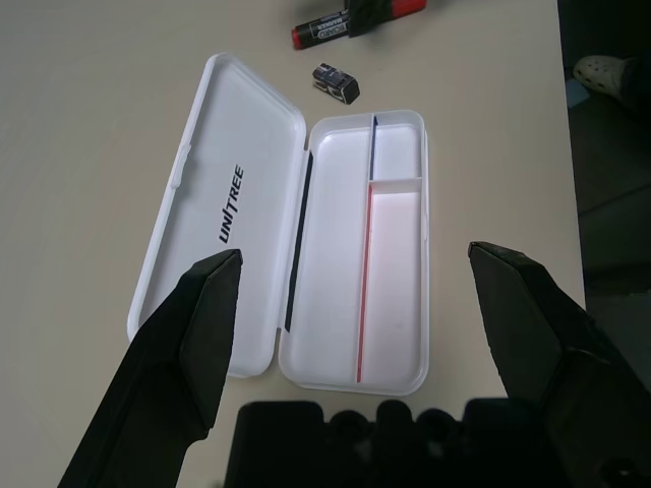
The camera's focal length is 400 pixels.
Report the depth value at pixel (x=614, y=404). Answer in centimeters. About 6.6 cm.
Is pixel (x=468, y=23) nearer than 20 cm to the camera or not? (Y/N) N.
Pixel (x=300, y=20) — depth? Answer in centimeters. About 39.0 cm.
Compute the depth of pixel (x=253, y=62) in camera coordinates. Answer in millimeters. About 380 mm.
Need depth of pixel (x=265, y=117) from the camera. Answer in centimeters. About 28.3 cm.
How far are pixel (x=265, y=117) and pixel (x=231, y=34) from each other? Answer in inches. About 7.3 in.
